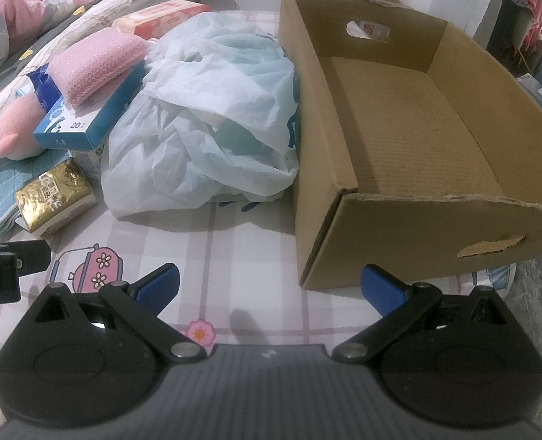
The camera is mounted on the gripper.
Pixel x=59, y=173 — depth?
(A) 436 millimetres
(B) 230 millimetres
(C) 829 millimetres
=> B
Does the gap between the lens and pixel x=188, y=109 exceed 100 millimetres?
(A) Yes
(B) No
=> A
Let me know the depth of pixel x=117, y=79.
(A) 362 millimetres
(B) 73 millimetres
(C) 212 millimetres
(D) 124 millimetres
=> C
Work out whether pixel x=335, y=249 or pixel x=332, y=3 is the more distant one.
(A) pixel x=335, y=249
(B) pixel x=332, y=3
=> B
